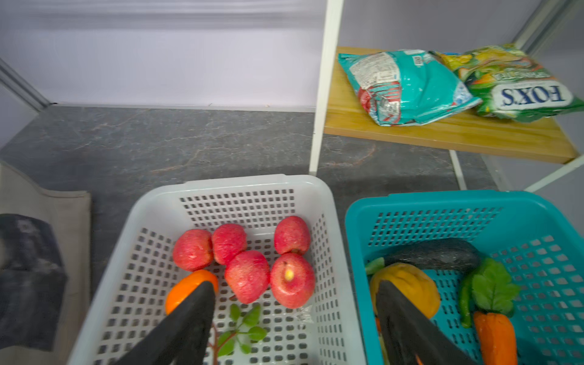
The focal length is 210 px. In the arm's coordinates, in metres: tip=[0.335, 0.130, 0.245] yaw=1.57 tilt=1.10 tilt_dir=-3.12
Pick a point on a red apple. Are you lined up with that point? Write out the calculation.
Red apple: pixel (293, 278)
Spot straight below the gripper: (301, 322)
Offset right in the image ≈ -0.009 m
Offset up in the image ≈ 0.041 m
Image right, in the arm's axes = (cos(yaw), sin(yaw)) = (cos(1.57), sin(1.57)) = (0.001, 1.000)
Image up, in the arm's axes = (-sin(yaw), cos(yaw)) = (-1.000, 0.001)
Move = offset right * image right + offset up * image up = -0.009 * (0.001, 1.000) + 0.041 * (-1.000, 0.001) = (-0.041, -0.009) m
Target = tip + move = (0.335, 0.130) + (-0.041, -0.009) = (0.294, 0.121) m
Distance to move = sqrt((-0.041)^2 + (-0.009)^2) = 0.042 m
Lined up (within 0.02 m)? 0.042 >= 0.02, so no
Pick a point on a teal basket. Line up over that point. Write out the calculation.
Teal basket: pixel (512, 224)
Spot straight below the gripper: (301, 322)
Offset right in the image ≈ 0.286 m
Offset up in the image ≈ 0.095 m
Image right, in the arm's axes = (cos(yaw), sin(yaw)) = (cos(1.57), sin(1.57)) = (0.001, 1.000)
Image up, in the arm's axes = (-sin(yaw), cos(yaw)) = (-1.000, 0.001)
Move = offset right * image right + offset up * image up = 0.286 * (0.001, 1.000) + 0.095 * (-1.000, 0.001) = (-0.095, 0.286) m
Target = tip + move = (0.335, 0.130) + (-0.095, 0.286) = (0.240, 0.416) m
Distance to move = sqrt((-0.095)^2 + 0.286^2) = 0.301 m
Lined up before the move (within 0.02 m)? 0.301 >= 0.02, so no
